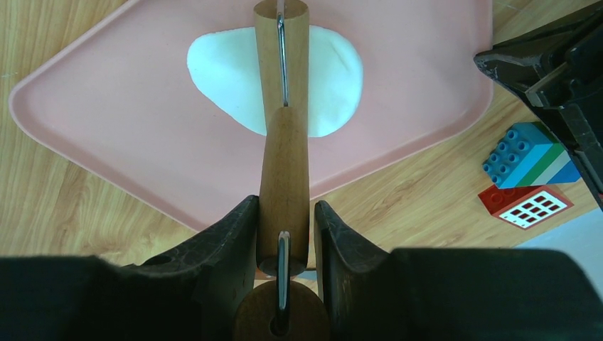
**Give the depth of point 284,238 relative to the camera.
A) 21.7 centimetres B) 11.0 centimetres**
B)

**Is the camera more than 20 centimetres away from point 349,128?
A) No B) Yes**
B)

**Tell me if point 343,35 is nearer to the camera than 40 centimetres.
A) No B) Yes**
B)

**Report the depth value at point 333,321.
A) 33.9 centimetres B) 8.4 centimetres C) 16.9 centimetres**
B)

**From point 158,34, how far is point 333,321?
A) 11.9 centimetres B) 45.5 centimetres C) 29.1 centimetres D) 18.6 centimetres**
D)

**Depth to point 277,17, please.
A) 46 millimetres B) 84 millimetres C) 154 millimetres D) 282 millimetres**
C)

